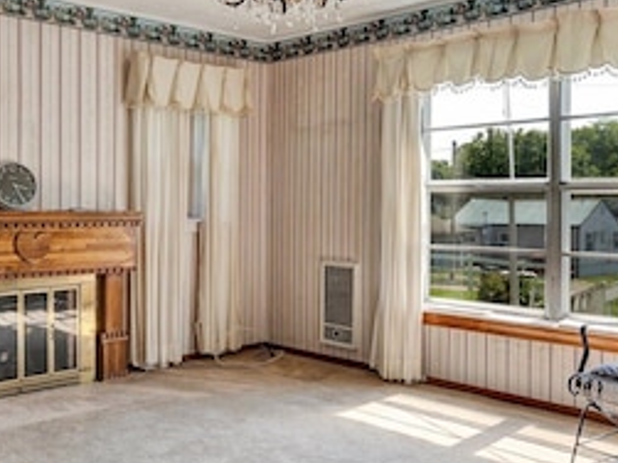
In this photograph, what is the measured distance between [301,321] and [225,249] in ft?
2.89

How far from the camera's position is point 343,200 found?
598 centimetres

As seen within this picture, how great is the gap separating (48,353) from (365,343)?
7.79 ft

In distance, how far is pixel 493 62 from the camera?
4.97 m

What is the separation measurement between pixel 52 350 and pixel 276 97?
287cm

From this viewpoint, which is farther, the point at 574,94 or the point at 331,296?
the point at 331,296

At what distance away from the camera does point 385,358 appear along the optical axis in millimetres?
5511

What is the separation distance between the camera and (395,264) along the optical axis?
5454 millimetres

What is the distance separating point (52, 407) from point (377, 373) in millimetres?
2380

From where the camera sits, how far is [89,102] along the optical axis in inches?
212

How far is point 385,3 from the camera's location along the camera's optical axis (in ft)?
17.6

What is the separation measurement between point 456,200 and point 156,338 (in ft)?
8.09

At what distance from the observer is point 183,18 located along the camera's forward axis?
18.8 ft

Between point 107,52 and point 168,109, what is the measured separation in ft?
2.08

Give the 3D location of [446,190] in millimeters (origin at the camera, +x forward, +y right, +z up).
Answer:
(5487, 970, 296)

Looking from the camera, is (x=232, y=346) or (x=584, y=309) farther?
(x=232, y=346)

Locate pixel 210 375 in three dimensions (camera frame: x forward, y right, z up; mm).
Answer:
(5529, -745, -1064)

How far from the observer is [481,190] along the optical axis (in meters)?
5.31

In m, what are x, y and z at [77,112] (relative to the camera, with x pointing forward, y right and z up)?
(5.31, -1.70, 0.87)

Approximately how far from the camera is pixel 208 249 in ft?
19.8
